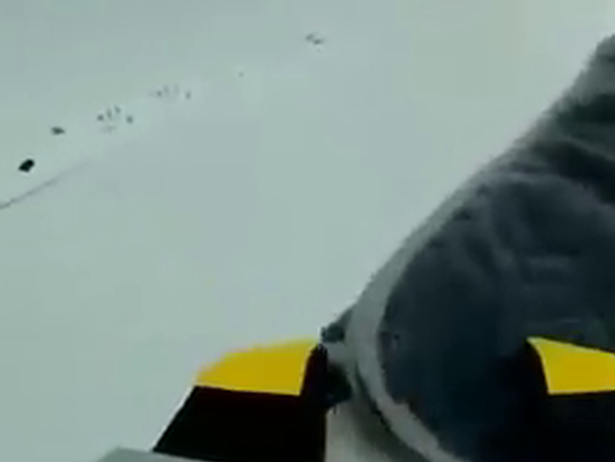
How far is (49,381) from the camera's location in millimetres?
143

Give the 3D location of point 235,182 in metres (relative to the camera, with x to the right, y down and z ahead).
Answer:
(-0.033, -0.021, 0.220)

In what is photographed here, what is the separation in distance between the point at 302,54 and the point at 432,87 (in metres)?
0.096

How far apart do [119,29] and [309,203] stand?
0.909ft

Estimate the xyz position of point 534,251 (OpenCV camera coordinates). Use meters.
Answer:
(0.079, 0.009, 0.160)

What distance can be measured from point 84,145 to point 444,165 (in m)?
0.187

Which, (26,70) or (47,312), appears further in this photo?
(26,70)

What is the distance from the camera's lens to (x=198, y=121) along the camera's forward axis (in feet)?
0.848

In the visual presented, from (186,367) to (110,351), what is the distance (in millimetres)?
28

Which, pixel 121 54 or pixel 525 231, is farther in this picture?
pixel 121 54

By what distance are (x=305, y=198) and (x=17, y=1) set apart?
48.9 centimetres

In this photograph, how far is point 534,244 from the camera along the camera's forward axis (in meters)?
0.162

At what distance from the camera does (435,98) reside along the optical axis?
0.278m

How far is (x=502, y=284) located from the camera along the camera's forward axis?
0.496ft

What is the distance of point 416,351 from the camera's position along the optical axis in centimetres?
13.8

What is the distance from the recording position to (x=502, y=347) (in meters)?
0.136

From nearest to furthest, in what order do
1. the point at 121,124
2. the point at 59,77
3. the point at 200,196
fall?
1. the point at 200,196
2. the point at 121,124
3. the point at 59,77

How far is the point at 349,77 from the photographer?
11.72 inches

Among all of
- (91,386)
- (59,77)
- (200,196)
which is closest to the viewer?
(91,386)

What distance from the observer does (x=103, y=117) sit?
26.3 cm

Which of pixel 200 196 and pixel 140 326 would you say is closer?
pixel 140 326

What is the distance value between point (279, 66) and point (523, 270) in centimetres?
21.7

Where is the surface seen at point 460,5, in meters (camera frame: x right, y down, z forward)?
(0.144, -0.216, 0.421)
